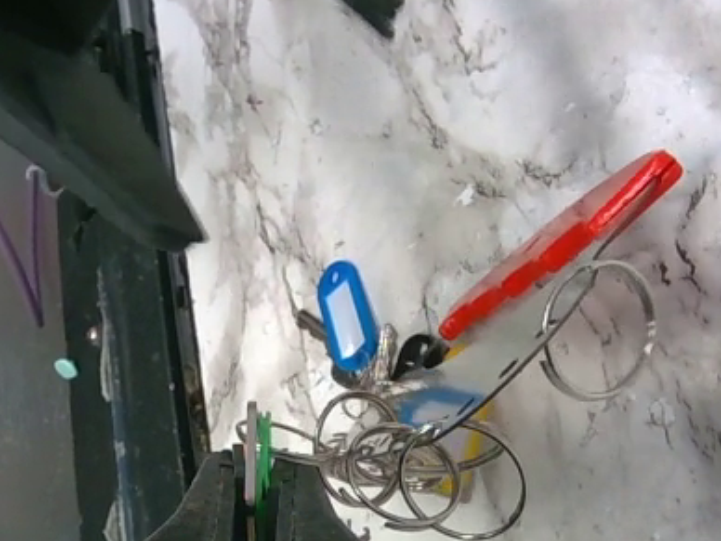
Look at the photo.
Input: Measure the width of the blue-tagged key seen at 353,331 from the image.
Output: approx. 0.020 meters
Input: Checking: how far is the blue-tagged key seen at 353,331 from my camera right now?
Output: approx. 0.289 meters
